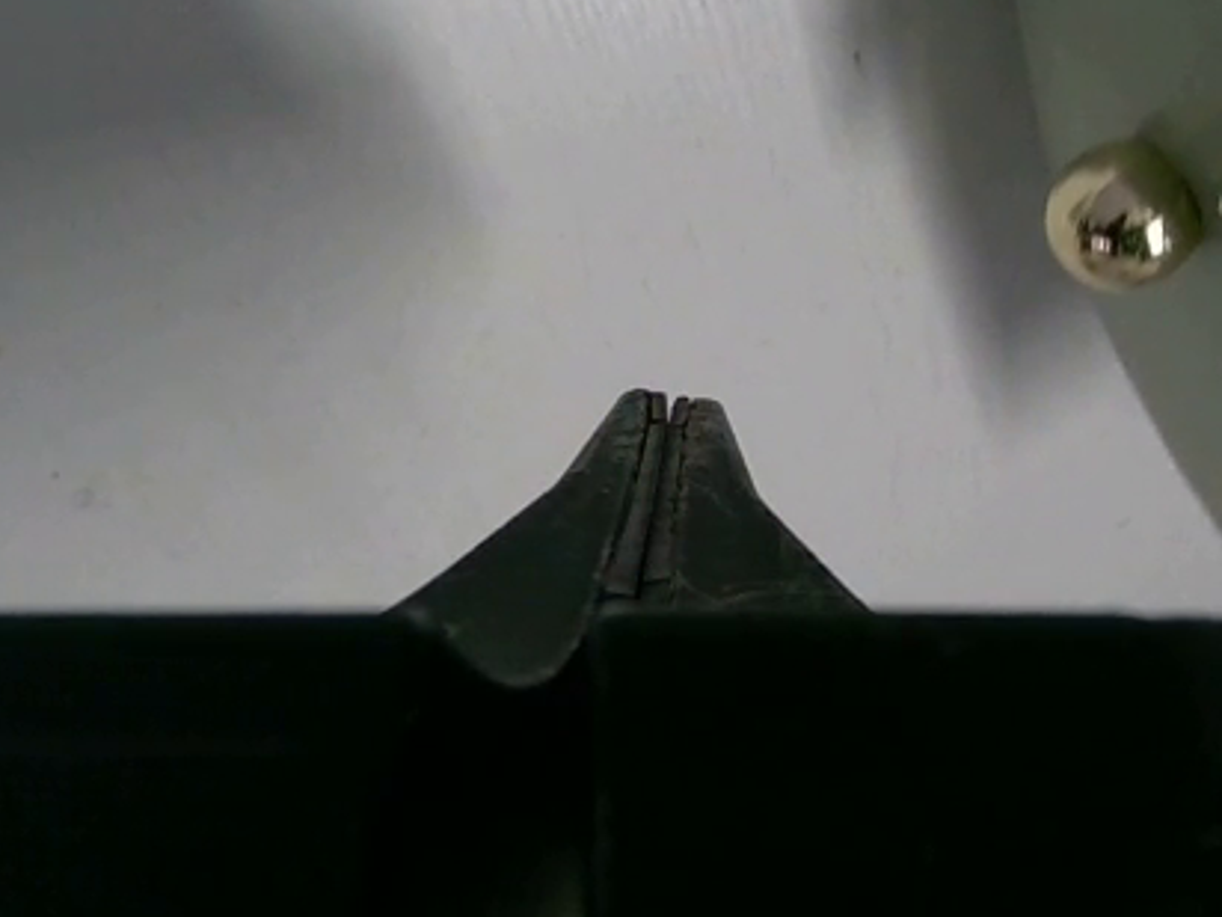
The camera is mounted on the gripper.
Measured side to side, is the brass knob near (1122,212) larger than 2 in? no
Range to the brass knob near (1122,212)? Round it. The brass knob near (1122,212) sits about 17 cm away.
